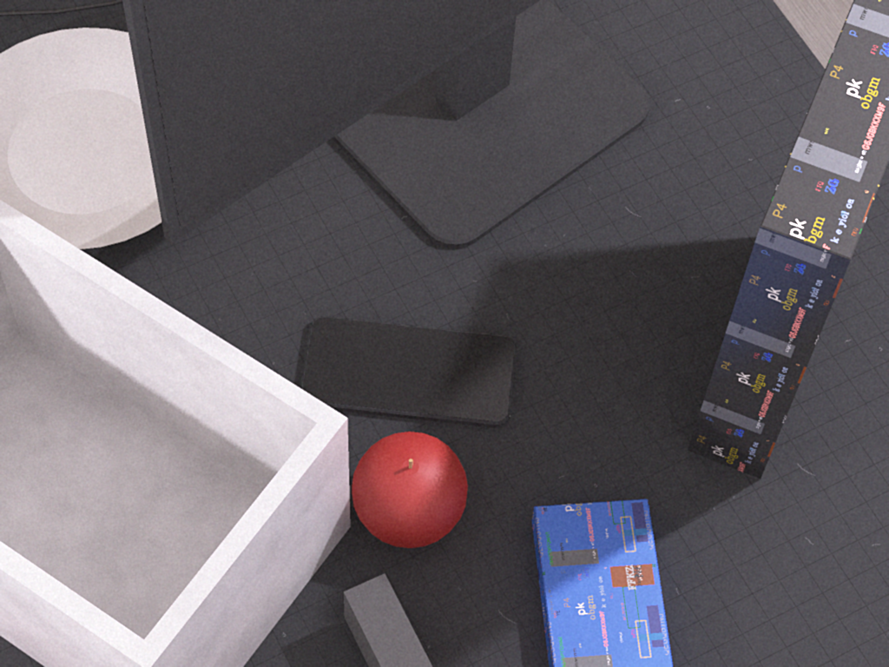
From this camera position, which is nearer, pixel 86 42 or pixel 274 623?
pixel 274 623

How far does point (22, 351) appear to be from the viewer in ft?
4.68

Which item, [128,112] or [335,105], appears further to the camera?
[128,112]

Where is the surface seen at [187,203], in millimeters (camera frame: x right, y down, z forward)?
(-173, -88, 1320)

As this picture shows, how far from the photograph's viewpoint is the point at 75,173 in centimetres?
150.2

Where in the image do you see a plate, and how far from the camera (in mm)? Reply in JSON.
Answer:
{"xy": [76, 137], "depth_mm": 1518}

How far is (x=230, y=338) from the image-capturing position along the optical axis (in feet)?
4.73

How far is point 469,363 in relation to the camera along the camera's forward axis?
56.20 inches

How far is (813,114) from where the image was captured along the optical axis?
1.18 m

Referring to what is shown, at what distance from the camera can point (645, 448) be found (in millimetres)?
1408

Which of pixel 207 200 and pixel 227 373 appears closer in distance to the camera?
pixel 227 373

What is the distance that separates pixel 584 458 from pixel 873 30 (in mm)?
374

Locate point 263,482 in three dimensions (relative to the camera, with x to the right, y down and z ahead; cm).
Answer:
(-12.6, 10.4, 136.6)

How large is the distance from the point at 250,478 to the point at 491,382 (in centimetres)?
18.9

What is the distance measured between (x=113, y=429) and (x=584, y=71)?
472mm

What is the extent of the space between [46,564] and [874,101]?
2.078ft

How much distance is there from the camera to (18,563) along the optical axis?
116.9cm

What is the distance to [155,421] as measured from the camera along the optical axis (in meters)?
1.40
